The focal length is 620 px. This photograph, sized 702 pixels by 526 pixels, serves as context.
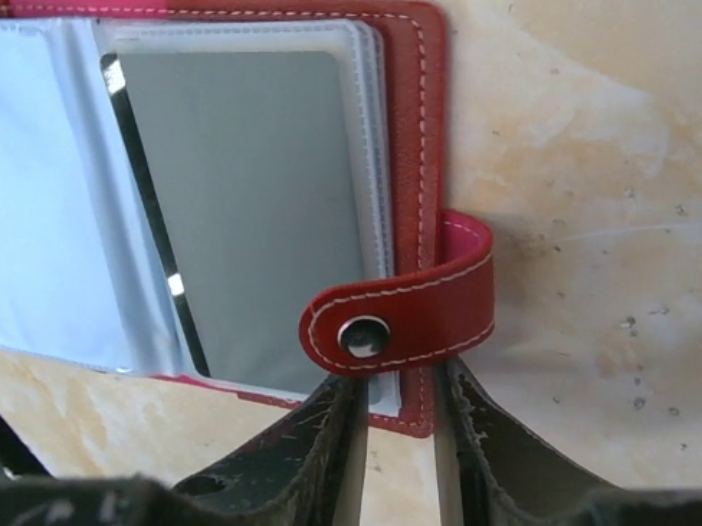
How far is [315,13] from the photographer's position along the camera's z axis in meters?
0.122

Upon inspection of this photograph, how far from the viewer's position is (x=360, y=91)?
0.119 meters

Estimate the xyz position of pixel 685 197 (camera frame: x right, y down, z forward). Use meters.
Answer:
(0.063, -0.012, 0.111)

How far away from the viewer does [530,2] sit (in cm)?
10.7

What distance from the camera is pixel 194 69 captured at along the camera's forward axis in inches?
5.08

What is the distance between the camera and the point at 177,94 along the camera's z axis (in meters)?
0.133

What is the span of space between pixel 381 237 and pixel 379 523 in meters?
0.101

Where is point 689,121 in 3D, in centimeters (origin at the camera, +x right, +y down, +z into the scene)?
(6.0, -2.5, 10.5)

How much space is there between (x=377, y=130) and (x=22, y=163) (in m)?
0.097

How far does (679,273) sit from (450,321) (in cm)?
4.7

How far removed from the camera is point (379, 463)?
0.574ft

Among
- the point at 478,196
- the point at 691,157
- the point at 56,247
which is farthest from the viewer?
the point at 56,247

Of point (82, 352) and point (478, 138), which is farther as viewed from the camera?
point (82, 352)

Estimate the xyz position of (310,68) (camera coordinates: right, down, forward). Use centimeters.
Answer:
(-0.7, -3.7, 12.0)

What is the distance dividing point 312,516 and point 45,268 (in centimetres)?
13.7

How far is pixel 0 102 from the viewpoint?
15.9 centimetres

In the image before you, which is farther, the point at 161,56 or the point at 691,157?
the point at 161,56

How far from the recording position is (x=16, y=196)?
0.560ft

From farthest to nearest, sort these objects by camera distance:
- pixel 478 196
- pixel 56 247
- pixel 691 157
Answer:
pixel 56 247 → pixel 478 196 → pixel 691 157

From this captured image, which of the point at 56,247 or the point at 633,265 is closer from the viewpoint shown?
the point at 633,265

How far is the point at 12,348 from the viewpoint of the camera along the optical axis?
199 mm

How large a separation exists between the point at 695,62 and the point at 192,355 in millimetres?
137

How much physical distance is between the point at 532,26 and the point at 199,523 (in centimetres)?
9.9
